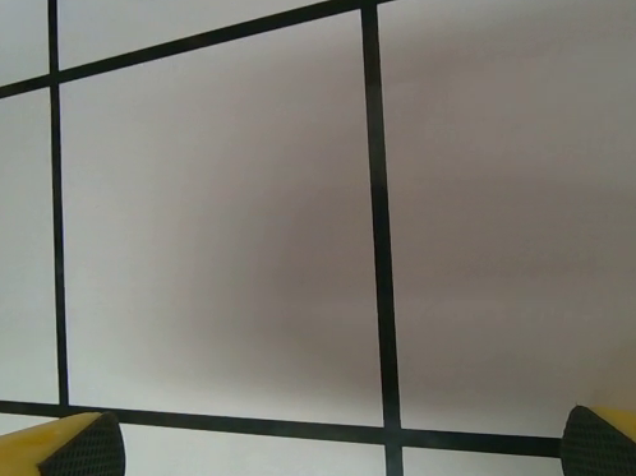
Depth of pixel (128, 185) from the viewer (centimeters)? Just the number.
14.3
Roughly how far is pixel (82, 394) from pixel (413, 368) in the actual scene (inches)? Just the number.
3.9
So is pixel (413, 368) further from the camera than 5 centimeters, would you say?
Yes
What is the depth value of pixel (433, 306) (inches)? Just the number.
4.3
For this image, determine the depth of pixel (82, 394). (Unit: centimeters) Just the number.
14.7
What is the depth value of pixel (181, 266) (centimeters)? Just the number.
13.5
